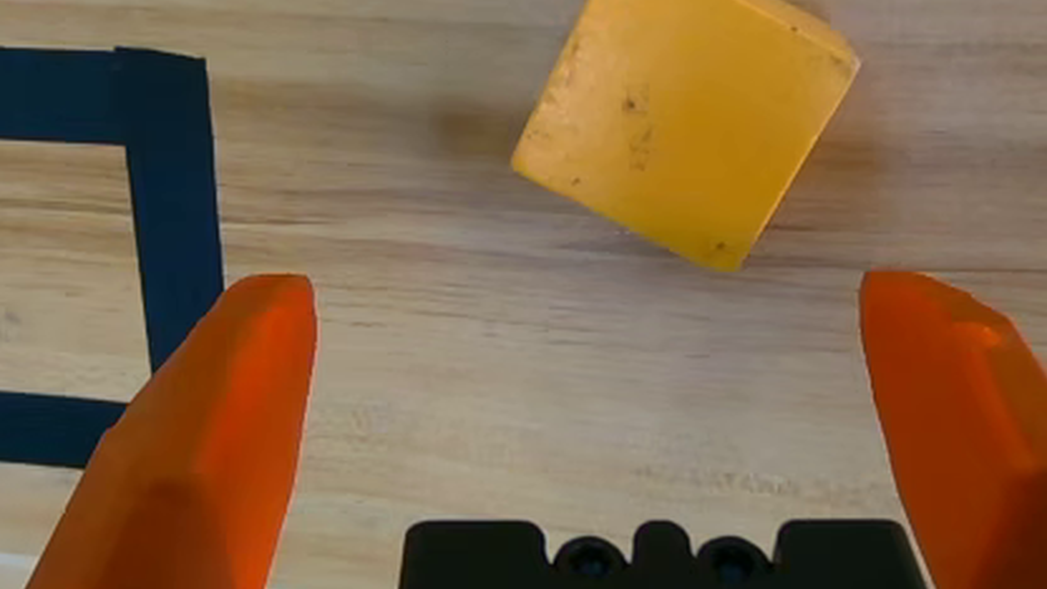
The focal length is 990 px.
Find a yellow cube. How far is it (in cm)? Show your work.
Pixel: (690, 94)
Endpoints: (568, 46), (802, 163)
Apparent span = √((802 - 568)² + (163 - 46)²) = 262 px
Real span ≈ 3.9 cm
Distance from the camera = focal length × real span / apparent span = 990 × 3.9 / 262 = 14.7 cm
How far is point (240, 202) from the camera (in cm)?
20.8
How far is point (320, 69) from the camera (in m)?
0.196
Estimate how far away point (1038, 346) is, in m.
0.194
